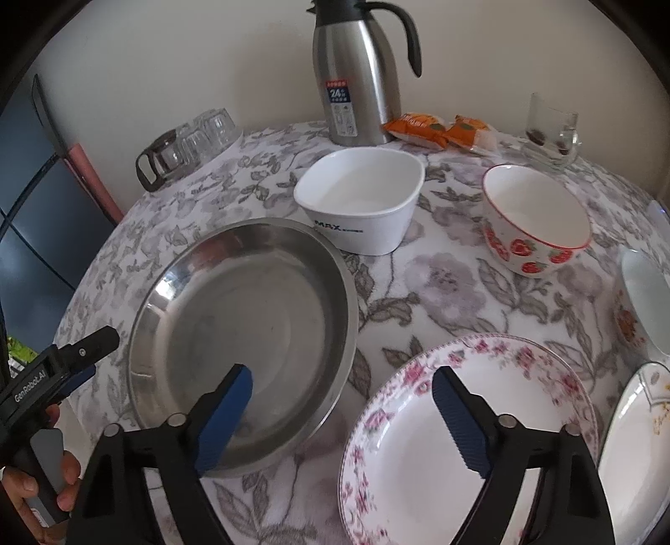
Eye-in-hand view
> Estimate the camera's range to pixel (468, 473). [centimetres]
12 centimetres
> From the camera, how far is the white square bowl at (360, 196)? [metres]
0.27 metres
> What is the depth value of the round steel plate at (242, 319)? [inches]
9 inches
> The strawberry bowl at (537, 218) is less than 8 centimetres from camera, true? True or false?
False
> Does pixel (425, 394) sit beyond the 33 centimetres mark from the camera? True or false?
False
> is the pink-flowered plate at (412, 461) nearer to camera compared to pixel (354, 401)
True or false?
True
